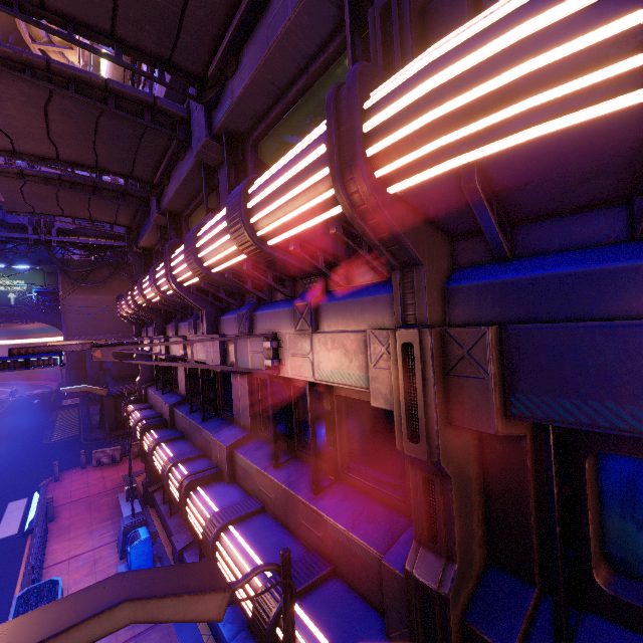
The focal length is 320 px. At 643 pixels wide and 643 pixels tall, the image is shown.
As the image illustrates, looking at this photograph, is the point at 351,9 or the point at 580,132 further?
the point at 351,9

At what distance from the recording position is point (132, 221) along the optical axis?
1338 centimetres

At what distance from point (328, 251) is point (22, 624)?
3.51m

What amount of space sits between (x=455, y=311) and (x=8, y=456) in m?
32.1

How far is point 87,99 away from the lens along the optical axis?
243 inches

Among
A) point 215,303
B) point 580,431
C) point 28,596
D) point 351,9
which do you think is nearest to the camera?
point 580,431

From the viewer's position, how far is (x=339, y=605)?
3.52 metres

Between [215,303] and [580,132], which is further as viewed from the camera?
[215,303]

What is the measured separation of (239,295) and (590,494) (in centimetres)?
540

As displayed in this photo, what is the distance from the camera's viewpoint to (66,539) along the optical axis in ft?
41.3

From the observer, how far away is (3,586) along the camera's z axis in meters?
10.6

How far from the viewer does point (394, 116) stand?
2.01 m

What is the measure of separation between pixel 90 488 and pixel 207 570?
19.1 metres

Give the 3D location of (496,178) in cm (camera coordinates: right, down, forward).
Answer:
(110, -90, 202)

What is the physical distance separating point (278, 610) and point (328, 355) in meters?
2.81

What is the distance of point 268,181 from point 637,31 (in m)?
2.55

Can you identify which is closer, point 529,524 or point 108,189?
point 529,524

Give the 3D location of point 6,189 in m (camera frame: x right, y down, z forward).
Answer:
(-9.88, -4.14, 10.09)

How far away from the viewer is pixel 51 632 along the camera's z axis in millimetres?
1831

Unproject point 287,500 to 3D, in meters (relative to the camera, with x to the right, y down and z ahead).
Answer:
(-0.50, 2.68, 4.81)

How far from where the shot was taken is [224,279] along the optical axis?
518 cm

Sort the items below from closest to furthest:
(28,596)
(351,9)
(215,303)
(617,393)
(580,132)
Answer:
(580,132) < (617,393) < (351,9) < (215,303) < (28,596)

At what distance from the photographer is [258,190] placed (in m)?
3.28
